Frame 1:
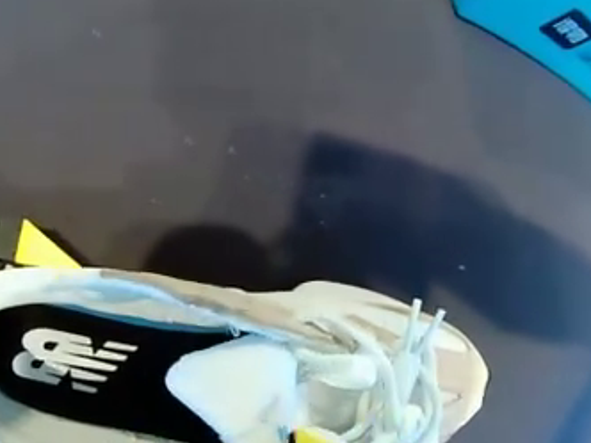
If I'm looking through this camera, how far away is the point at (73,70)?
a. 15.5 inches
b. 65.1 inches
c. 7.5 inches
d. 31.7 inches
c.
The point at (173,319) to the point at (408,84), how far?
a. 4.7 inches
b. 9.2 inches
b.
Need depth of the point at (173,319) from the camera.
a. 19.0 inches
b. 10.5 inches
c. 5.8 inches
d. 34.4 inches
c.
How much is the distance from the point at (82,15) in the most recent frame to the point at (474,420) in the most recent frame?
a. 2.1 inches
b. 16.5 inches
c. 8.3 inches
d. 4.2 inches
b.
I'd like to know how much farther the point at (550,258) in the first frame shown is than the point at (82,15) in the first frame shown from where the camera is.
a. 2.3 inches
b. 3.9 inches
b.
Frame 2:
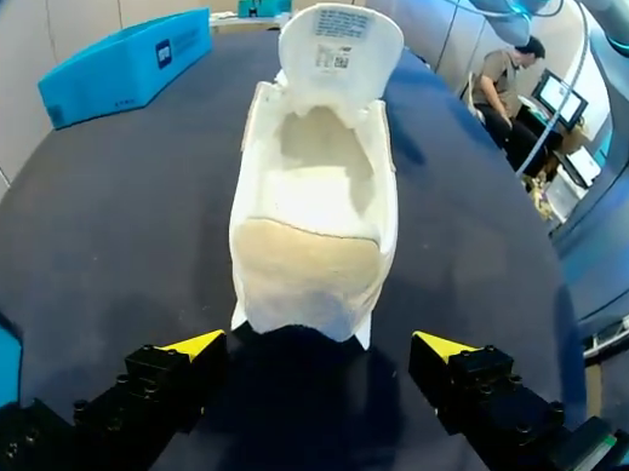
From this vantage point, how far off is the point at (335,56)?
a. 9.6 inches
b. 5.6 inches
b.
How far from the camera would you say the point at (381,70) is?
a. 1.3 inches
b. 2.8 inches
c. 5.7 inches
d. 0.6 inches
c.
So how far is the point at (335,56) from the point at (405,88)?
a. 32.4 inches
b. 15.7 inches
b.
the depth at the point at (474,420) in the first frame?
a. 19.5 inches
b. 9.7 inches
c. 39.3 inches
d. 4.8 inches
b.
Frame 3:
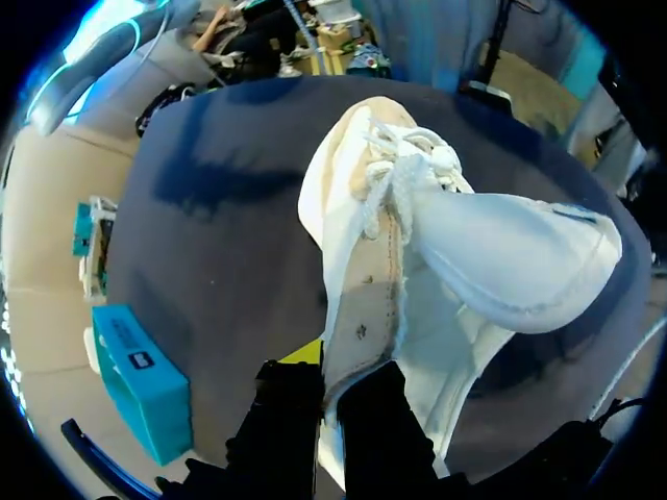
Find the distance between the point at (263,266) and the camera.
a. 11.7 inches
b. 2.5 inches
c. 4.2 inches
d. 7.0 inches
a.
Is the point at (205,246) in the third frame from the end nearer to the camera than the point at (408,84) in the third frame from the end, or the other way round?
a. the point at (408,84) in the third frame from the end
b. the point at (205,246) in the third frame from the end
b.
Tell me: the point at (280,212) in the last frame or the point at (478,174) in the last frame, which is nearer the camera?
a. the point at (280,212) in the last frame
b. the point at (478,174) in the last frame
b.
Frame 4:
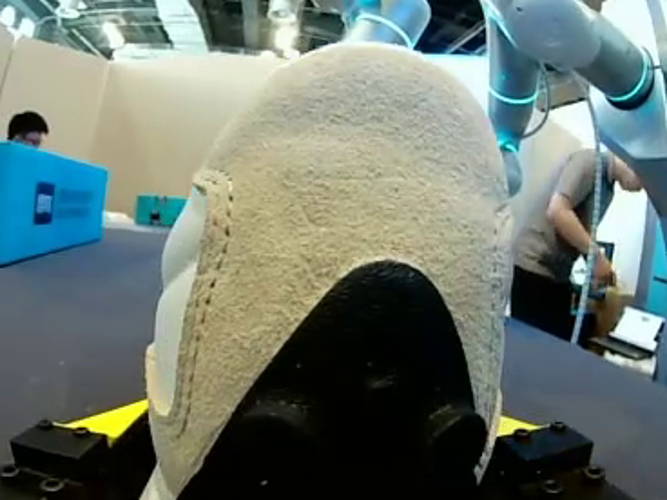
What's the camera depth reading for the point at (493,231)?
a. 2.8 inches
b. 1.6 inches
a.
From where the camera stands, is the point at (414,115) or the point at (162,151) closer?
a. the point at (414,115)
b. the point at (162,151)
a.
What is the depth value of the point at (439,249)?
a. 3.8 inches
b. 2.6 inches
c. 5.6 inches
b.
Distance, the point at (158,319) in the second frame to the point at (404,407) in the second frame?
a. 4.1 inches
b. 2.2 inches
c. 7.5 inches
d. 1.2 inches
c.
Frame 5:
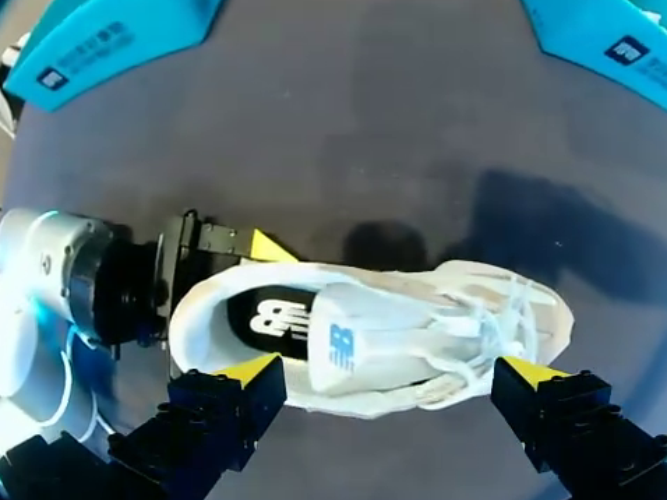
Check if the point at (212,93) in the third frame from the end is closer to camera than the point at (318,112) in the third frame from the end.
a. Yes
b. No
b.
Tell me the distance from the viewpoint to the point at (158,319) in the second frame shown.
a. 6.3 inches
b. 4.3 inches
a.
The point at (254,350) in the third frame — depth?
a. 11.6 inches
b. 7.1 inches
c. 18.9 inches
a.
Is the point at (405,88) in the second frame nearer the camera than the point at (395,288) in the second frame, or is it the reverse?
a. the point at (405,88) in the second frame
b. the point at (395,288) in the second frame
b.
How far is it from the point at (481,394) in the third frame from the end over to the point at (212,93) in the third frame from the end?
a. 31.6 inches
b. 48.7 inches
a.
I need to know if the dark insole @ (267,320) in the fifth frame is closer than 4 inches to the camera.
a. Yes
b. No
b.
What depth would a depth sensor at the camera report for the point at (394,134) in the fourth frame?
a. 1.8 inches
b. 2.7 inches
b.
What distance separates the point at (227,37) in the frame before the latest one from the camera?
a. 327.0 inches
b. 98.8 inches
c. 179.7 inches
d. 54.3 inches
c.
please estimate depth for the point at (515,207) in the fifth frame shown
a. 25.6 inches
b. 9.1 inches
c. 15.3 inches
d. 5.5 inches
b.
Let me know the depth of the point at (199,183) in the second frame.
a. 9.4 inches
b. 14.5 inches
a.
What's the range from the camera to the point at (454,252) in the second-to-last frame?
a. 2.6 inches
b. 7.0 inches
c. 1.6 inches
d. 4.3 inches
a.
